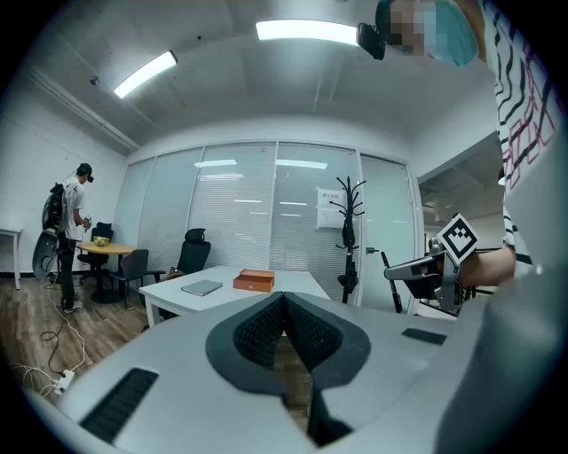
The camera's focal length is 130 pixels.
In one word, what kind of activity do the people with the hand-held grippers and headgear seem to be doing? Demonstrating
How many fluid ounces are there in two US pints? There are 32 US fluid ounces in two US pints.
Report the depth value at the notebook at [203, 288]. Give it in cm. 66
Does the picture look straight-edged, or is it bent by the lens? It is bent by a wide fisheye lens, with dark corners around the view.
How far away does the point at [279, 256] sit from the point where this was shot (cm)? 149
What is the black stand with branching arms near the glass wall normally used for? It is normally used for hanging coats, hats and bags.
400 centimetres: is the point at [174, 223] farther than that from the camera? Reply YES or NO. NO
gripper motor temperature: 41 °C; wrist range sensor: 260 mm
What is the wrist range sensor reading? 260 mm
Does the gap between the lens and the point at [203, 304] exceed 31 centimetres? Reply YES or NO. YES
